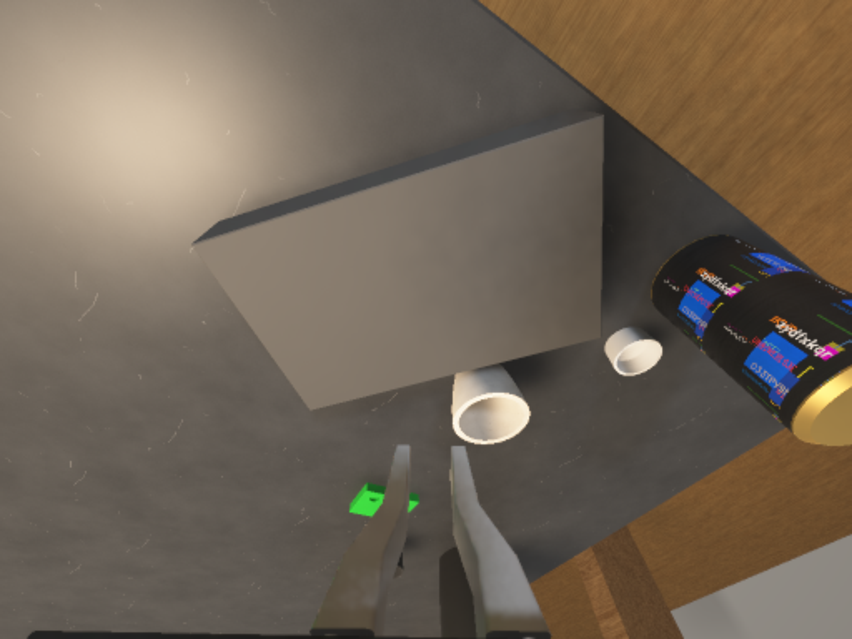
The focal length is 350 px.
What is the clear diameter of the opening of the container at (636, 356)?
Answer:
32mm
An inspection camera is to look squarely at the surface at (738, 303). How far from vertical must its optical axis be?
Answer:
90 deg
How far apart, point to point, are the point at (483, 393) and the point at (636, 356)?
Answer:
146mm
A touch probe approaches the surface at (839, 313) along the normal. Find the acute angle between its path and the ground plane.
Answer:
0 deg
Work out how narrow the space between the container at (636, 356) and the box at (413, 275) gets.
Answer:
42mm
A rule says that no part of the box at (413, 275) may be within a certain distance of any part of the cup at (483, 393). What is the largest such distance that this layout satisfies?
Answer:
10mm
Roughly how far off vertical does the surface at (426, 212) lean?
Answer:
90 deg
